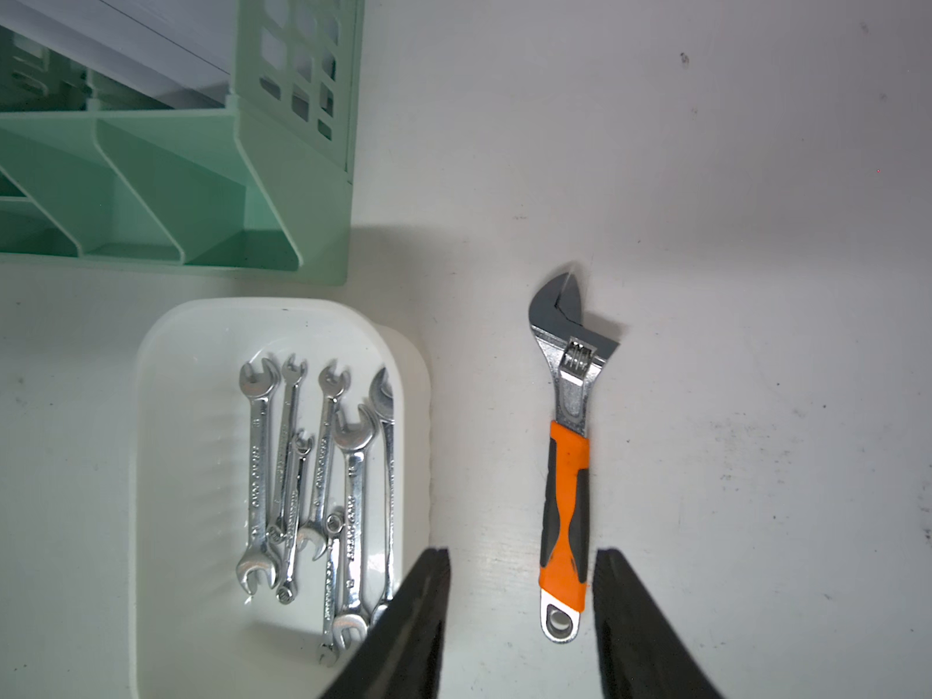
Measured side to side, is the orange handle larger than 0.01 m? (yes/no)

Yes.

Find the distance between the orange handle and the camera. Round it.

0.23 m.

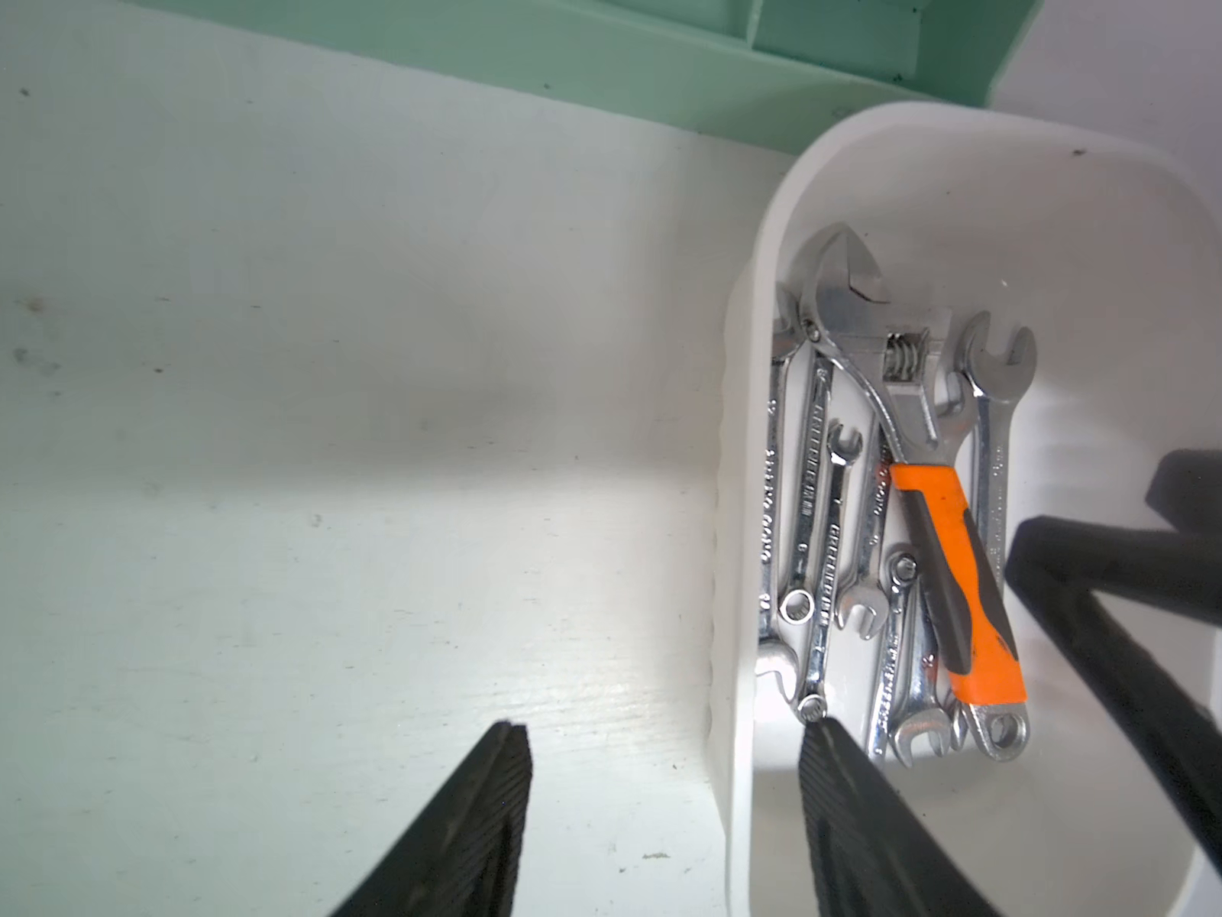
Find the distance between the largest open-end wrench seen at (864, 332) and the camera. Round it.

0.20 m.

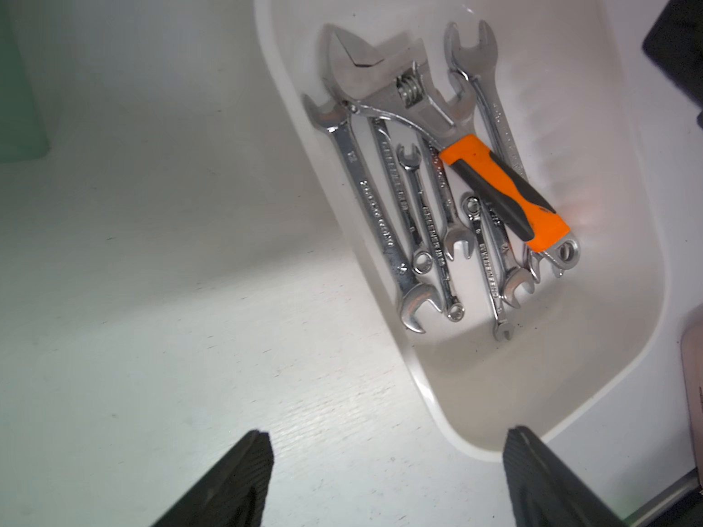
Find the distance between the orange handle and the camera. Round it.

0.19 m.

